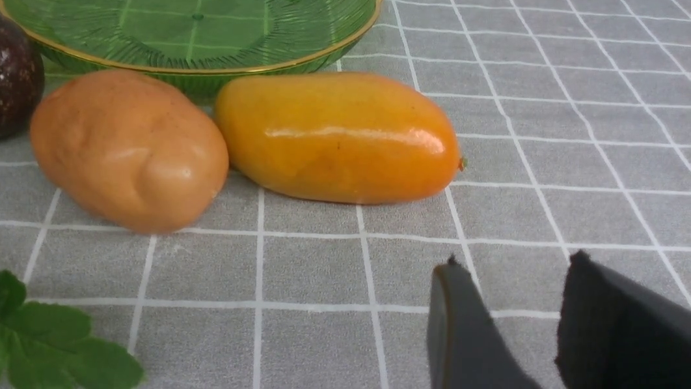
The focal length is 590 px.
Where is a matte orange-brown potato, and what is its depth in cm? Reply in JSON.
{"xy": [128, 145], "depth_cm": 23.5}
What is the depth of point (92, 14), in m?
0.403
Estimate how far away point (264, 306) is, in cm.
24.8
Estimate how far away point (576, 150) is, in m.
0.335
